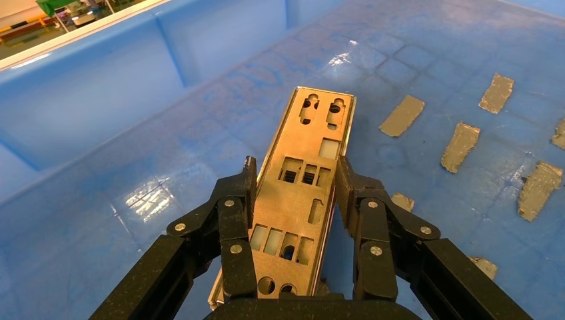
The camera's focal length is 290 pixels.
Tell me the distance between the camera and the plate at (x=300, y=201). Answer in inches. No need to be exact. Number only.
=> 6
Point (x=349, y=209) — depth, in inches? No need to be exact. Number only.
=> 5
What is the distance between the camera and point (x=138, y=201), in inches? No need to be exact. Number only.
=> 8
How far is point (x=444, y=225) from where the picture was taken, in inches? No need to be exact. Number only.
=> 7
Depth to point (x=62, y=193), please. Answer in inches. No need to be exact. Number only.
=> 8
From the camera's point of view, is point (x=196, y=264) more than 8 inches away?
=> No
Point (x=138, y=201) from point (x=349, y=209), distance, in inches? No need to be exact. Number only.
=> 6
